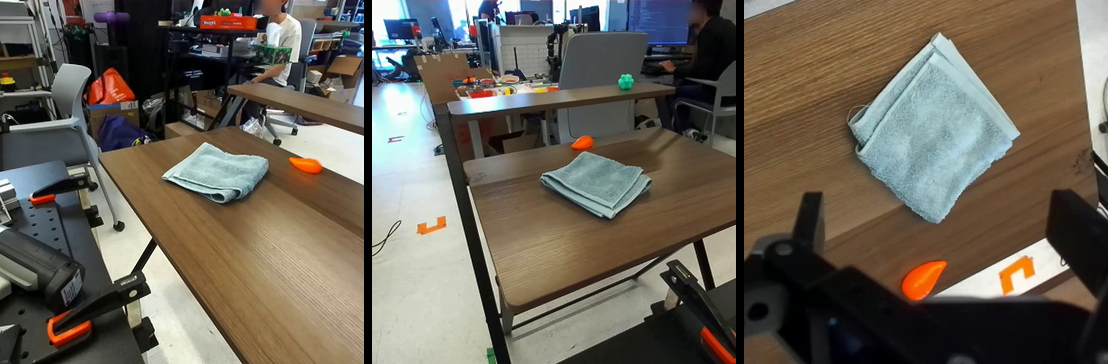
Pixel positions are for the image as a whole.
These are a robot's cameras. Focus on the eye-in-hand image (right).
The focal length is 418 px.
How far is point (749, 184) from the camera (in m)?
0.497
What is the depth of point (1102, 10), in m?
1.274
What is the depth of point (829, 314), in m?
0.090
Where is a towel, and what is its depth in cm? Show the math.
Position in the image: (940, 135)
Edge pixels: (883, 182), (983, 83)
Apparent size = sqrt((983 - 883)**2 + (182 - 83)**2) = 141 px
Actual size ~ 17.7 cm
Distance from the camera = focal length * actual size / apparent size = 418 * 17.7 / 141 = 52.5 cm
